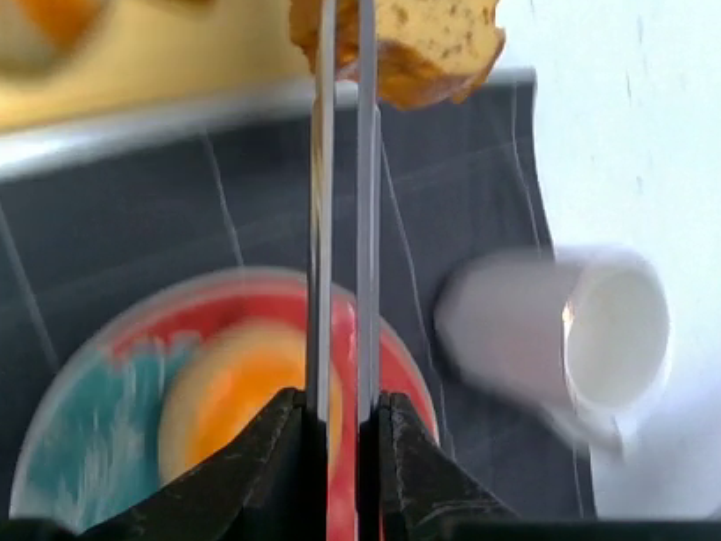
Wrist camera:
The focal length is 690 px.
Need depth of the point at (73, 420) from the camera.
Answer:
about 28.5 centimeters
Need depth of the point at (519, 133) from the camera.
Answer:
about 43.5 centimeters
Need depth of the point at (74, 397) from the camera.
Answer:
about 28.4 centimeters
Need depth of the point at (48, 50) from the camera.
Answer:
about 26.4 centimeters
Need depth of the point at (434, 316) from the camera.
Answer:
about 40.2 centimeters
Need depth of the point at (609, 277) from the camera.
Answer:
about 33.9 centimeters
